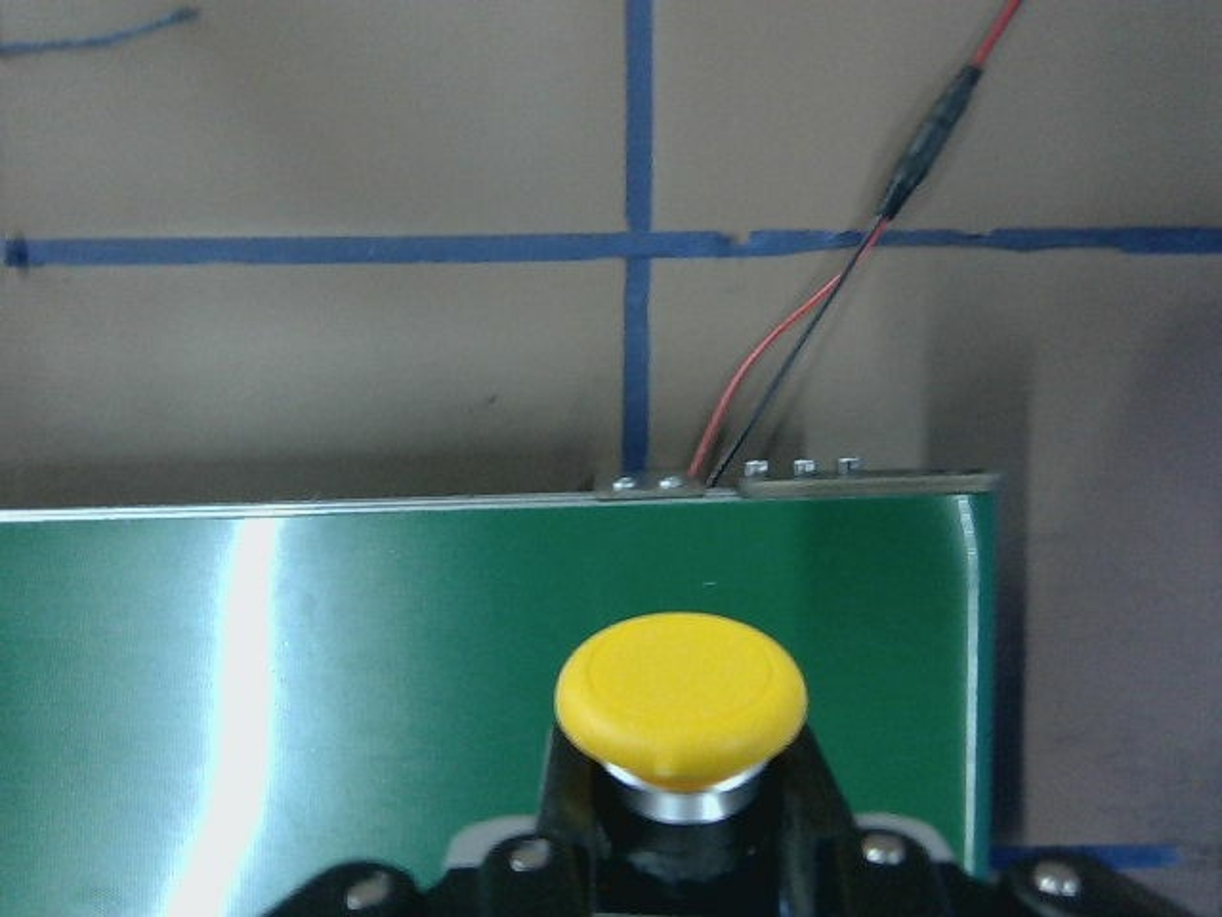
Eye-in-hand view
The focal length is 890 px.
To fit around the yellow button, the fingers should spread 3.7 cm.
